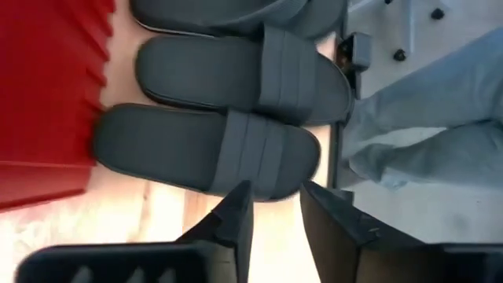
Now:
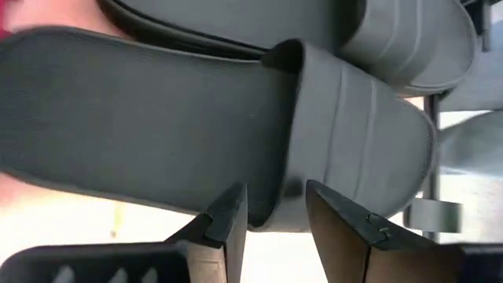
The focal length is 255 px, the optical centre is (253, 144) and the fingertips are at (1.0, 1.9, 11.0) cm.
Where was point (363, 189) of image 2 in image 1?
[264, 176]
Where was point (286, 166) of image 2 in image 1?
[217, 165]
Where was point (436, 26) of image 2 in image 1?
[318, 86]
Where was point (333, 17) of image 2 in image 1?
[253, 86]
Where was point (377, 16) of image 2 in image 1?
[269, 88]
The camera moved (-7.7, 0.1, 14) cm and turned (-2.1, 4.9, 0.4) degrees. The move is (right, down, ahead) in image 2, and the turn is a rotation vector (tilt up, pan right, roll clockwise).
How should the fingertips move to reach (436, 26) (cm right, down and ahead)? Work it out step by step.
Same point in image 1: (318, 86)
Lens distortion: small
With the camera's turn undone = (318, 86) rotated by (2.1, -4.9, -0.4) degrees = (295, 77)
Shift in x = 295 - 436 = -141 px
Pixels from centre = 295 - 253 = 42 px
Depth = (focal length * move right - pixels from centre * move ahead) / shift = (255 * (-7.7) - 42 * 14) / (-141) = (-1963.5 - 588) / (-141) = -2551.5 / (-141) = 18.1 cm
Right of the camera ~ 13.2 cm
Down from the camera ~ -8.5 cm
Offset = (right, down, depth) - fingertips = (13.2, -8.5, 18.1) - (1.0, 1.9, 11.0) = (12.2, -10.4, 7.1) cm
Between the fingers? no
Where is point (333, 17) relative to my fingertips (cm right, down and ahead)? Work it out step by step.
Same point in image 1: (253, 86)
Lens distortion: small
With the camera's turn undone = (253, 86) rotated by (2.1, -4.9, -0.4) degrees = (231, 76)
Shift in x = 231 - 333 = -102 px
Pixels from centre = 231 - 253 = -22 px
Depth = (focal length * move right - pixels from centre * move ahead) / shift = (255 * (-7.7) - (-22) * 14) / (-102) = (-1963.5 - (-308)) / (-102) = -1655.5 / (-102) = 16.2 cm
Right of the camera = (x - centre x) * depth / focal length = (333 - 253) * 16.2 / 255 = 5.1 cm
Down from the camera = (y - centre y) * depth / focal length = (17 - 144) * 16.2 / 255 = -8.1 cm
Offset = (right, down, depth) - fingertips = (5.1, -8.1, 16.2) - (1.0, 1.9, 11.0) = (4.1, -10.0, 5.2) cm
Between the fingers? no
